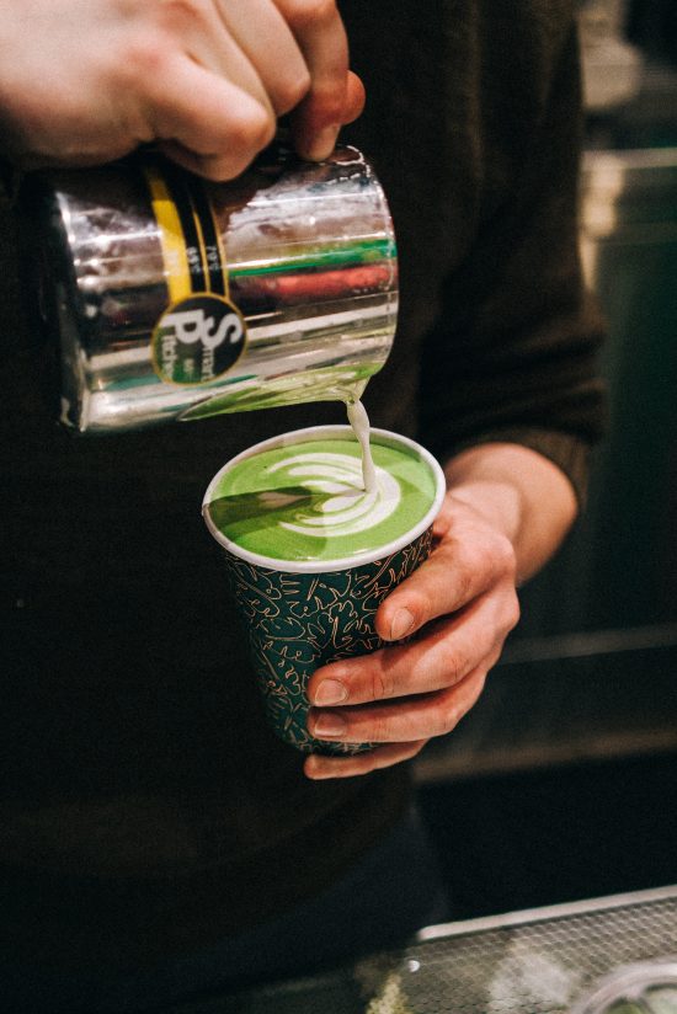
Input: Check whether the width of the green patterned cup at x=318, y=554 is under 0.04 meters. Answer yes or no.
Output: no
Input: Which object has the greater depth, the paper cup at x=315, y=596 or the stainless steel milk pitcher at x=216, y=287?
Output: That's the paper cup.
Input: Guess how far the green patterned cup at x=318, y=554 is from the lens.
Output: Looks like 47.3 centimeters.
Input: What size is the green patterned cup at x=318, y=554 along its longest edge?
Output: 11.9 centimeters or so.
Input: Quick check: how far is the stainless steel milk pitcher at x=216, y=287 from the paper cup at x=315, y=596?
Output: About 12.5 centimeters.
